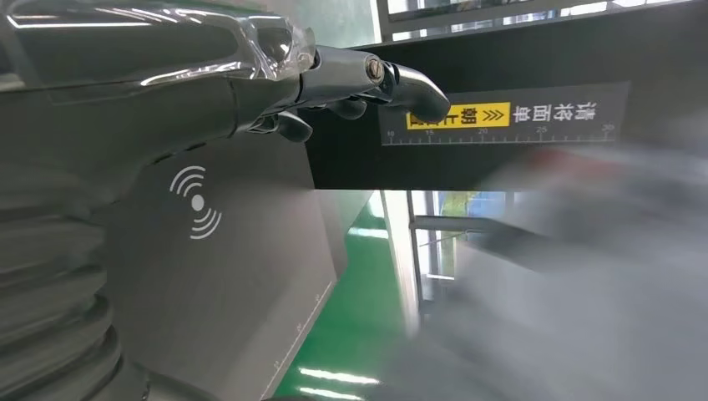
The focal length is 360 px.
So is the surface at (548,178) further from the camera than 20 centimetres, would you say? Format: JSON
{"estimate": true}
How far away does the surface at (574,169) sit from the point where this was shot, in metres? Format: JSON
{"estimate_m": 0.250}
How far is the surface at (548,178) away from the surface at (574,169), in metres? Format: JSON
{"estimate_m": 0.017}
